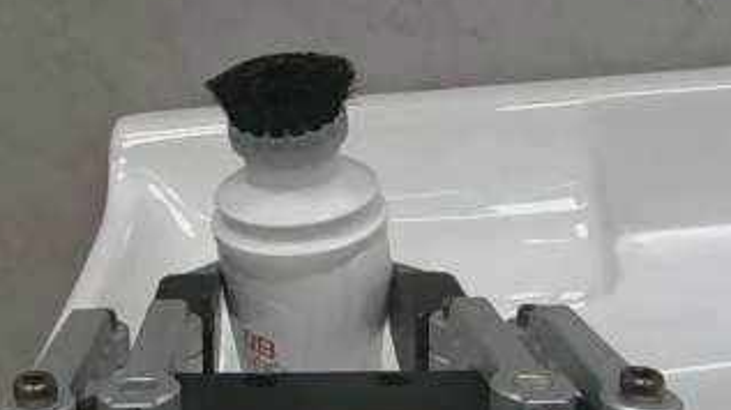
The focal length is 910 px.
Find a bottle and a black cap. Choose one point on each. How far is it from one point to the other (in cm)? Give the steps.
Bottle: pixel (298, 213), depth ≈ 18.8 cm
Black cap: pixel (273, 95), depth ≈ 19.0 cm
Offset in the image plane ≈ 2.5 cm
Depth offset = 19.0 - 18.8 = 0.2 cm
Straight-line distance = √(offset in the image plane² + depth offset²) = √(2.5² + 0.2²) = 2.5 cm
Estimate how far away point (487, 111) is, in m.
0.40
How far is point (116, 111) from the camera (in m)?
0.44
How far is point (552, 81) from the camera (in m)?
0.41
